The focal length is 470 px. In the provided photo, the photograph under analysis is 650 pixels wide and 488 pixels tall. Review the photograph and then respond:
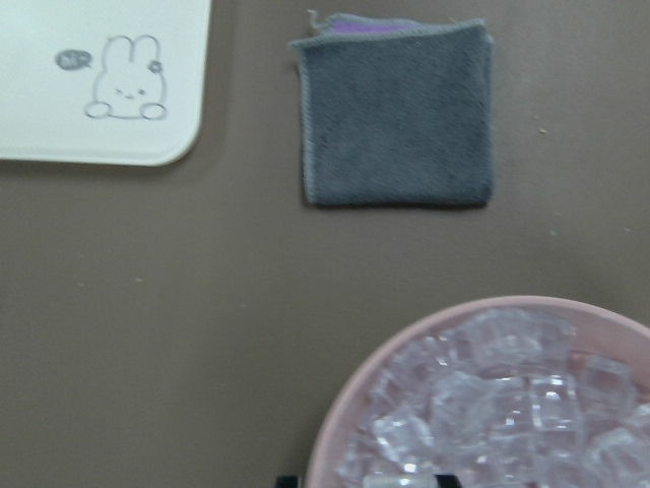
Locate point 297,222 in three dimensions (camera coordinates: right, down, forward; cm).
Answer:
(-2.0, -1.4, 32.1)

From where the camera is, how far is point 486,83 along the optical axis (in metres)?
0.312

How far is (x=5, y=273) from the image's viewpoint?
33.1cm

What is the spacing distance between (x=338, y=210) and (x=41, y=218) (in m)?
0.212

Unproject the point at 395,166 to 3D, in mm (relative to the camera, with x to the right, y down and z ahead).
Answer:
(46, -50, 308)

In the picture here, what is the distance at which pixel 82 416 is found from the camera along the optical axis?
315mm

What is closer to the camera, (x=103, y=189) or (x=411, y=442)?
(x=411, y=442)

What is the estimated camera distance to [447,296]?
1.006ft

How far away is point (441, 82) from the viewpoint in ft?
1.031

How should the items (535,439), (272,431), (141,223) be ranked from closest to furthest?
(535,439), (272,431), (141,223)

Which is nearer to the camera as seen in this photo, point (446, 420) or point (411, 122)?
point (446, 420)

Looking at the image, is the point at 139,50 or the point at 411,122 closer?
the point at 411,122

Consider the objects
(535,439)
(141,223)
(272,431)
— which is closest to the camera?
(535,439)

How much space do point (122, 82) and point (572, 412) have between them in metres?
0.356

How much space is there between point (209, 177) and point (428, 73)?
0.165m

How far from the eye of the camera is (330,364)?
0.307 metres

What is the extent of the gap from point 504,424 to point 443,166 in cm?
15.7

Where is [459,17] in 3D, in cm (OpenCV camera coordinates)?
(9.4, -15.8, 32.9)

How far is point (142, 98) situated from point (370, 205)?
181 millimetres

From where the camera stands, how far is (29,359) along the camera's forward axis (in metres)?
0.322

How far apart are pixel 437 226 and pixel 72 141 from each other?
0.869 feet

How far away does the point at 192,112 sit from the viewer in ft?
1.093

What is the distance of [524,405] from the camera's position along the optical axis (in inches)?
9.58
